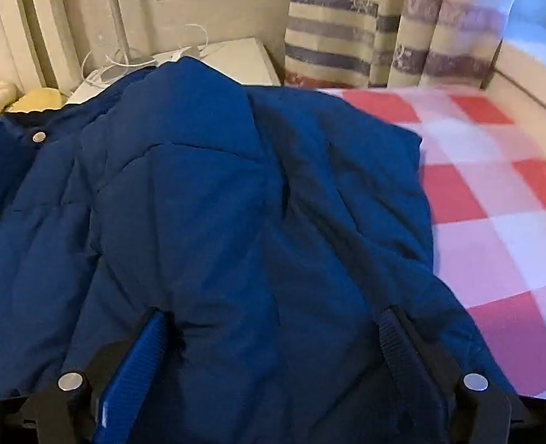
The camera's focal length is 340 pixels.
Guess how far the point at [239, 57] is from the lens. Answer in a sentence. From the look of it, the point at [239, 57] is 76 cm from the camera.
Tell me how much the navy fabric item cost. Can't tell from the photo.
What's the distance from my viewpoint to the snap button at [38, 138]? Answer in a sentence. The camera sees the snap button at [38, 138] at a depth of 24 cm.
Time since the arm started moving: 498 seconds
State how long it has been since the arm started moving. It has been 498 seconds since the arm started moving.
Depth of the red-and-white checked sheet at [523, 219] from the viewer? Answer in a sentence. The red-and-white checked sheet at [523, 219] appears at a camera distance of 18 cm.
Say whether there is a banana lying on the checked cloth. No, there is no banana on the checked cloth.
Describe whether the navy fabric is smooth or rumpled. Rumpled, with folds.
